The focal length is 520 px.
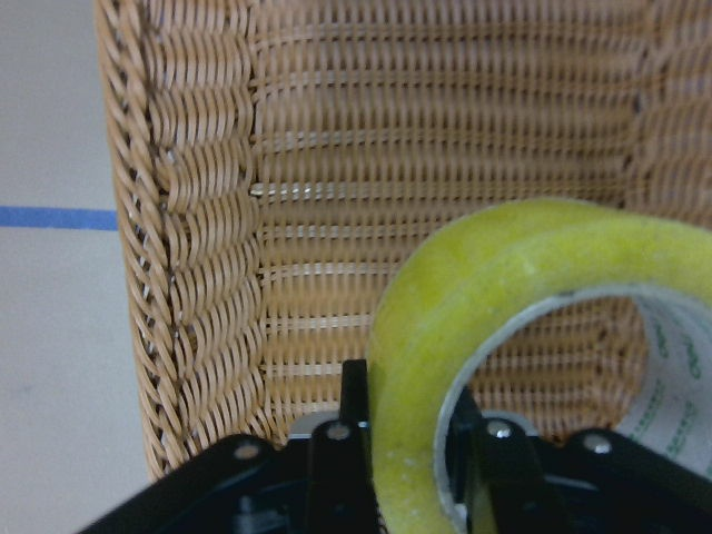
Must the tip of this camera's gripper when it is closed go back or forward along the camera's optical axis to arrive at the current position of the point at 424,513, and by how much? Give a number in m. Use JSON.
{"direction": "back", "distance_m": 0.036}

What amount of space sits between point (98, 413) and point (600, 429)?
0.847 feet

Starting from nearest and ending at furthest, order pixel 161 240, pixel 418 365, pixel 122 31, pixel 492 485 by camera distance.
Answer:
pixel 492 485
pixel 418 365
pixel 122 31
pixel 161 240

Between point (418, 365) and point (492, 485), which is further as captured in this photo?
point (418, 365)

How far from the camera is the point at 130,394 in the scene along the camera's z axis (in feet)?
0.90

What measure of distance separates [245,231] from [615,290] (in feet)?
0.55

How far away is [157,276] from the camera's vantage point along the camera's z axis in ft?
0.64

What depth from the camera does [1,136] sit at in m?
0.24

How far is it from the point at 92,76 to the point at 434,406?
0.700ft

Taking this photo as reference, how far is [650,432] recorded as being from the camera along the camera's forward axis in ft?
0.53

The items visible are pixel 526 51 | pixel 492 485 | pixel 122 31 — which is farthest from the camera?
pixel 526 51

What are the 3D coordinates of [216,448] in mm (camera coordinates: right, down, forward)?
(-30, 37, 106)

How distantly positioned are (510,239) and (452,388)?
0.04 m

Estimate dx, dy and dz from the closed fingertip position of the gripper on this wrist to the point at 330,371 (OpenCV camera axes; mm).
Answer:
(-29, 15, 105)

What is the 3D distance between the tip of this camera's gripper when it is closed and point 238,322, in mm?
106

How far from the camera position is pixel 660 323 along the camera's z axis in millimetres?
166

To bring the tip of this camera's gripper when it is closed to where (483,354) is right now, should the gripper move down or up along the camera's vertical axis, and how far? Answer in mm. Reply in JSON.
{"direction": "up", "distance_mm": 19}

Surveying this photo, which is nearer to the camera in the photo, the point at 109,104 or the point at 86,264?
the point at 109,104

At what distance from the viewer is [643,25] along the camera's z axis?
227 mm

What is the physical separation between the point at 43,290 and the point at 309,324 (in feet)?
0.44

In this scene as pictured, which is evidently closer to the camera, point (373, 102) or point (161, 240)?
point (161, 240)

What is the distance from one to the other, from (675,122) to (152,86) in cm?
21.5

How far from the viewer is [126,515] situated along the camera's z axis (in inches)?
3.43

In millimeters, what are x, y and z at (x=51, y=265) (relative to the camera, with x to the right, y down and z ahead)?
(-154, 0, 254)

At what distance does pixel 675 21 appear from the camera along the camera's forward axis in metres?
0.22

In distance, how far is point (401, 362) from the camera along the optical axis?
115 mm

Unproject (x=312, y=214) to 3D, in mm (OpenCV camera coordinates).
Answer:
(-25, -24, 244)
